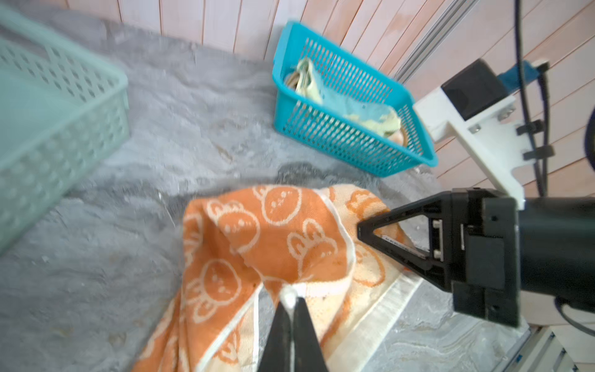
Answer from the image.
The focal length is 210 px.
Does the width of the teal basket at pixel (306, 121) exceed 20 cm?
Yes
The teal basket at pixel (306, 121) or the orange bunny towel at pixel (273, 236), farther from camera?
The teal basket
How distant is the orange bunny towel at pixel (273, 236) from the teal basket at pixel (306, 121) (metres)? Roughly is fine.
About 0.23 m
